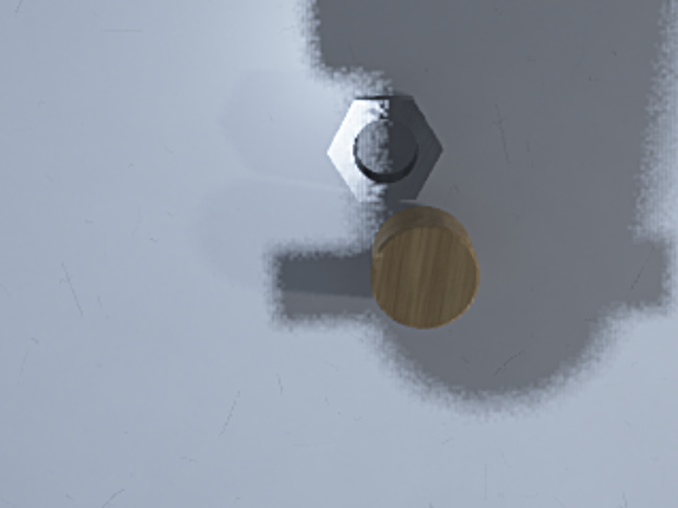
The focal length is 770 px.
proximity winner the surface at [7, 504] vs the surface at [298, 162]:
The surface at [298, 162].
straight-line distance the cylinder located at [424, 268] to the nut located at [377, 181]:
4cm.
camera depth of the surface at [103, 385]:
35cm.
